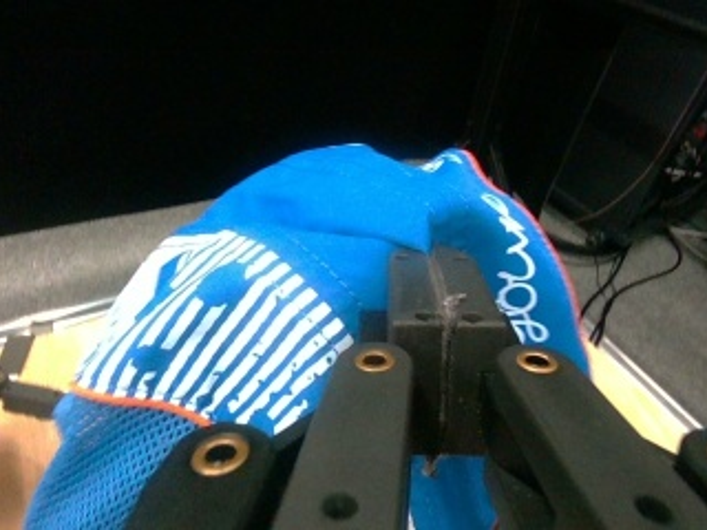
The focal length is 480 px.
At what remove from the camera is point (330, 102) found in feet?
4.200

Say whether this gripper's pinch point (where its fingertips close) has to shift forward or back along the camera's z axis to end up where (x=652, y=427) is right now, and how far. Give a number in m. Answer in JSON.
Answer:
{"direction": "forward", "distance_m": 0.327}

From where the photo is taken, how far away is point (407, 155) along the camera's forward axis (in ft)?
4.976

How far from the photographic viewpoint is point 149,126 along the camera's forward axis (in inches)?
44.91

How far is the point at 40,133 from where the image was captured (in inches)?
41.76

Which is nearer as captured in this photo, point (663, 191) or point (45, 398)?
point (45, 398)

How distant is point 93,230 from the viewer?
1320 millimetres

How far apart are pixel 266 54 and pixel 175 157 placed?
0.342 m

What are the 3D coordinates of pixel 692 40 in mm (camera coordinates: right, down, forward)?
(658, -435, 888)

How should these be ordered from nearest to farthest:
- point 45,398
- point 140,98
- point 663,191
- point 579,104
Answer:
point 45,398 → point 140,98 → point 579,104 → point 663,191

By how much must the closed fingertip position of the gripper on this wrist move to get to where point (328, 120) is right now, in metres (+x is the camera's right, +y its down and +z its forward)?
(-0.082, -0.402, 1.206)

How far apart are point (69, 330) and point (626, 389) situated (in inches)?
21.56

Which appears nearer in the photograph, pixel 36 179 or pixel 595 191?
pixel 36 179

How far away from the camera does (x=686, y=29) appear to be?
89.1cm

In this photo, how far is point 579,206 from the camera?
1.505m

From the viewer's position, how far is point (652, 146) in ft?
4.009

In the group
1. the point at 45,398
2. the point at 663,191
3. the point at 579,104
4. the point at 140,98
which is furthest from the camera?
the point at 663,191

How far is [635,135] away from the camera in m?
1.244

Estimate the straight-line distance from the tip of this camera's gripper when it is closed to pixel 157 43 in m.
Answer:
1.109

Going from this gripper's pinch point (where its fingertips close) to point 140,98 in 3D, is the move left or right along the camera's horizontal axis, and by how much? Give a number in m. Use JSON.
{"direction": "left", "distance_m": 0.487}

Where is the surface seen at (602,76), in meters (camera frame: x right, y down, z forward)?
(0.637, -0.484, 1.188)

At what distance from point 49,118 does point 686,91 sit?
56.81 inches

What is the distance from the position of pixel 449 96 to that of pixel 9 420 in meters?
1.323

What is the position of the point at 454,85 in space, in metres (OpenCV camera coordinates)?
(0.297, -0.529, 1.394)

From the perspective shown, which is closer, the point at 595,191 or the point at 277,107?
the point at 277,107

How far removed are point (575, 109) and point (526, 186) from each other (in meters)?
0.311

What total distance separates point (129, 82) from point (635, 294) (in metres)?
1.517
